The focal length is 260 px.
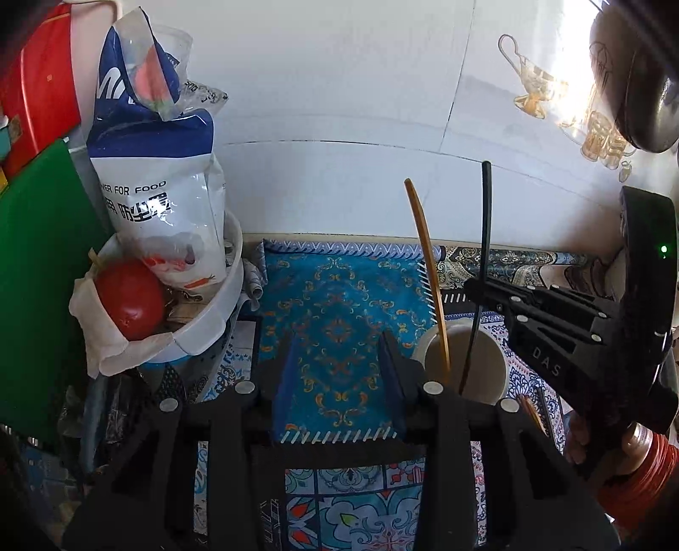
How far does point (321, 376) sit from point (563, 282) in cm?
49.9

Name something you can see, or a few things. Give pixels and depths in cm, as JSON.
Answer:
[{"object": "blue patterned mat", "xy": [335, 305], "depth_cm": 32.3}]

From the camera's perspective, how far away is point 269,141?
237 millimetres

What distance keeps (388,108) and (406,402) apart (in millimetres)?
245

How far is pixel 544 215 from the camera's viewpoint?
30.9cm

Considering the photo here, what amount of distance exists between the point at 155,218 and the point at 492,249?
40.3 cm

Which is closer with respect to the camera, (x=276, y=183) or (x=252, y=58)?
(x=252, y=58)

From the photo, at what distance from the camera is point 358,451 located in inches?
8.52

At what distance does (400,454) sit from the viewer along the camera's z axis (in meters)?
0.215

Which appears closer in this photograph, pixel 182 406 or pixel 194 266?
pixel 182 406

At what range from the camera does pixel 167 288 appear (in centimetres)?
20.5

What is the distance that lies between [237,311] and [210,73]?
243mm

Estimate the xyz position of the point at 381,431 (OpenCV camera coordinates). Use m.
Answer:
(0.043, 0.164, 0.231)

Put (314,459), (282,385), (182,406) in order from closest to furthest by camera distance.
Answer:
(182,406) → (282,385) → (314,459)

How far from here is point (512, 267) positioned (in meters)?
0.386

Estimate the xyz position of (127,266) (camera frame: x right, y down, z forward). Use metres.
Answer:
(-0.184, -0.006, 0.171)

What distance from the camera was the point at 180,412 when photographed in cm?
6.1

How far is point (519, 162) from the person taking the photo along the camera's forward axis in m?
0.248
